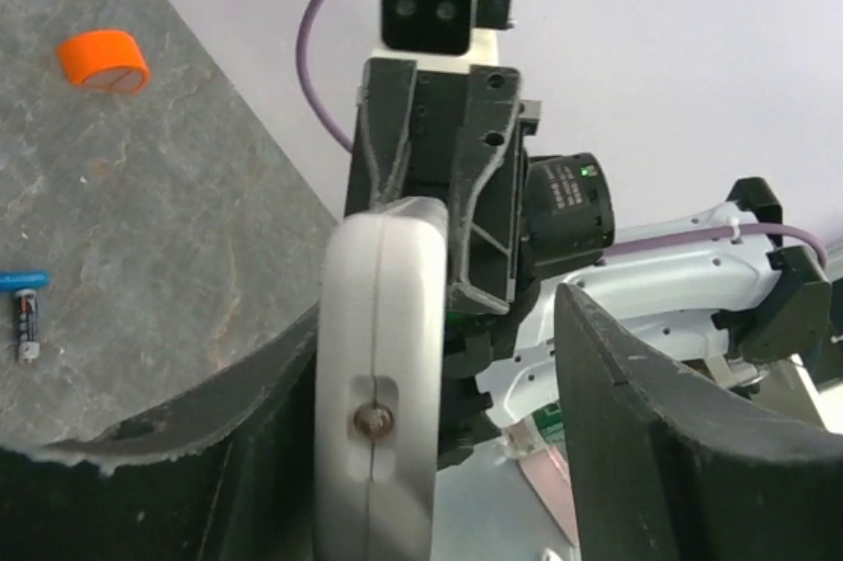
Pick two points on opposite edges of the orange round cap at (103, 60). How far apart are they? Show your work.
True size ≈ 4.5 cm
Edge pixels: (103, 30), (103, 89)
Apparent size = 89 - 30 = 59 px
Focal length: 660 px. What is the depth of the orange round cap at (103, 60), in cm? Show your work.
Distance from the camera = focal length · true size / apparent size = 660 · 4.5 / 59 = 50.3 cm
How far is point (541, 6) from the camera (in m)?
0.698
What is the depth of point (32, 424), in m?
0.349
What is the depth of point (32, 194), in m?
0.416
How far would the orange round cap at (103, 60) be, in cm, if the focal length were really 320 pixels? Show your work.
Distance from the camera = focal length · true size / apparent size = 320 · 4.5 / 59 = 24.4 cm
